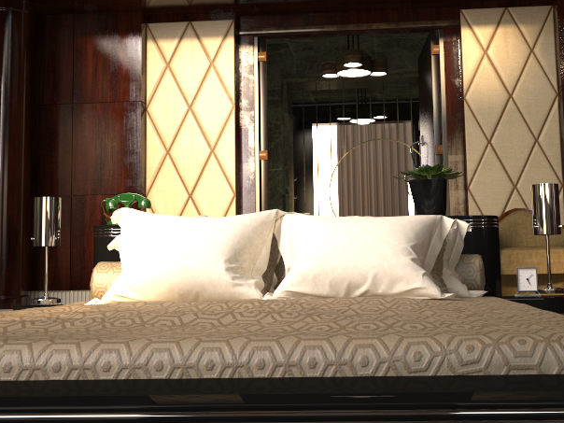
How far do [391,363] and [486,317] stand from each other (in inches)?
15.3

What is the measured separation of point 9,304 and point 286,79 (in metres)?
3.17

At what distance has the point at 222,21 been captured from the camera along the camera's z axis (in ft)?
18.1

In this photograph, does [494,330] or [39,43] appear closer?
[494,330]

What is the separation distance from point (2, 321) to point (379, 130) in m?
5.94

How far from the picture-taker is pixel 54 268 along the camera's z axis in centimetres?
543

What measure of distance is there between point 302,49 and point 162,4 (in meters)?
1.78

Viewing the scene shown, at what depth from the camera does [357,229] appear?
238 cm

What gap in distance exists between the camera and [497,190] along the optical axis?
17.1ft

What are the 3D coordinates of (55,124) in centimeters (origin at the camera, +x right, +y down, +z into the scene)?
(-149, -57, 550)

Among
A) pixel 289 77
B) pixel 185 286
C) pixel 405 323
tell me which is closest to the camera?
pixel 405 323

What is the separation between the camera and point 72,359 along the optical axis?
4.00 feet

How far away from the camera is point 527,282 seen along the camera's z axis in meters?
2.78

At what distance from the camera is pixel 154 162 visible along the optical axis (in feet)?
18.0

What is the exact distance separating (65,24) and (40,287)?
1734mm

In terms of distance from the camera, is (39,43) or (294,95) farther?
(294,95)

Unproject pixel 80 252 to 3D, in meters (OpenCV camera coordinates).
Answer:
(-1.29, 0.26, 5.42)

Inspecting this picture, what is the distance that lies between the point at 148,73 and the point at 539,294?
3502mm

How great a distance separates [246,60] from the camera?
560 centimetres

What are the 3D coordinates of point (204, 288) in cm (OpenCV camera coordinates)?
(-22, 22, 238)

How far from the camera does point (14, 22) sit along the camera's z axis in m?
5.22

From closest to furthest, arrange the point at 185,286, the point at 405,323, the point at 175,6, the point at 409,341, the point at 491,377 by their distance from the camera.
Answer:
the point at 491,377
the point at 409,341
the point at 405,323
the point at 185,286
the point at 175,6

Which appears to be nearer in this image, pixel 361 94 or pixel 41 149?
pixel 41 149
